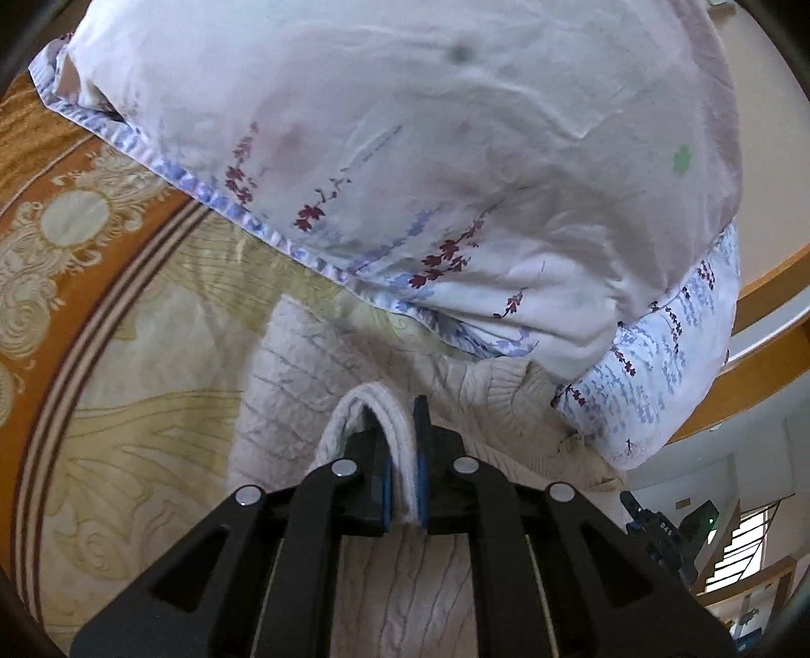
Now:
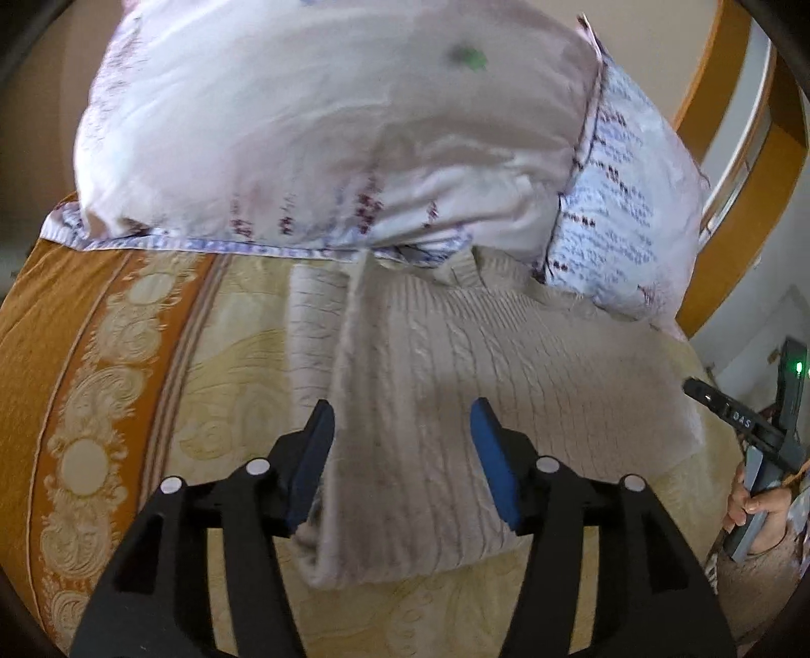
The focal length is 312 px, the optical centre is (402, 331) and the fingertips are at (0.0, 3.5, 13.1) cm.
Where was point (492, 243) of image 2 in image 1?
[546, 363]
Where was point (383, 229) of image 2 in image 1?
[444, 294]
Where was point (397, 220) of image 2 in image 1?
[466, 291]
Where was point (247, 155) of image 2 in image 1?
[312, 69]
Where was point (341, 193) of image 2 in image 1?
[424, 222]
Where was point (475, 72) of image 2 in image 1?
[674, 173]
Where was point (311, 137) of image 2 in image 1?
[440, 107]
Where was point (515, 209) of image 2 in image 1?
[590, 337]
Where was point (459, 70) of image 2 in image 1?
[665, 160]
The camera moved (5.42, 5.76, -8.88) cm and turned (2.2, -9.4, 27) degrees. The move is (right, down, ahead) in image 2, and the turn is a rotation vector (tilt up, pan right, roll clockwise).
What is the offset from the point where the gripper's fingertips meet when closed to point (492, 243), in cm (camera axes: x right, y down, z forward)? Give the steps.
Same point in image 1: (546, 363)
Lens distortion: small
With the camera's turn undone = (546, 363) rotated by (-2.2, 9.4, -27) degrees = (614, 290)
Shift in x = 614 - 492 = 122 px
Pixels from centre = 614 - 402 = 212 px
Depth = (focal length * move right - pixels from centre * move ahead) / shift = (312 * 5.42 - 212 * (-8.88)) / 122 = (1691.04 - (-1882.56)) / 122 = 3573.6 / 122 = 29.3 cm
Right of the camera: about 8.9 cm
Down from the camera: about -8.8 cm
Offset = (right, down, depth) - fingertips = (8.9, -8.8, 29.3) - (0.0, 3.5, 13.1) = (8.9, -12.3, 16.2) cm
If I closed now, would that point be between the fingertips? no
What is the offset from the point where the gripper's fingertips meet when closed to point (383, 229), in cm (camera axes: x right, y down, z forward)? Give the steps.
Same point in image 1: (444, 294)
Lens distortion: small
With the camera's turn undone = (444, 294) rotated by (-2.2, 9.4, -27) degrees = (476, 277)
Shift in x = 476 - 383 = 93 px
Pixels from centre = 476 - 402 = 74 px
Depth = (focal length * move right - pixels from centre * move ahead) / shift = (312 * 5.42 - 74 * (-8.88)) / 93 = (1691.04 - (-657.12)) / 93 = 2348.16 / 93 = 25.2 cm
Right of the camera: about -1.6 cm
Down from the camera: about -8.6 cm
Offset = (right, down, depth) - fingertips = (-1.6, -8.6, 25.2) - (0.0, 3.5, 13.1) = (-1.6, -12.1, 12.1) cm
If I closed now, would that point be between the fingertips? no
